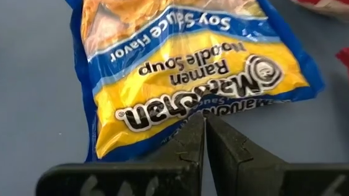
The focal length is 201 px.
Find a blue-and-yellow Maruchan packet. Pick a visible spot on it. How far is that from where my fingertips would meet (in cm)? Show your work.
Where the fingertips would meet: at (205, 121), depth ≈ 11.0 cm
Blue-and-yellow Maruchan packet: at (191, 60), depth ≈ 11.4 cm
Forward = object depth − fingertip depth = 11.4 − 11.0 = 0.4 cm
Right of the fingertips ≈ -0.7 cm
Down from the fingertips ≈ -3.4 cm
Distance = √(forward² + right² + down²) = √(0.4² + (-0.7)² + (-3.4)²) = 3.5 cm
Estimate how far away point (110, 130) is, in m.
0.09
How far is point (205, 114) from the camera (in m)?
0.11
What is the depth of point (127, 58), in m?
0.11
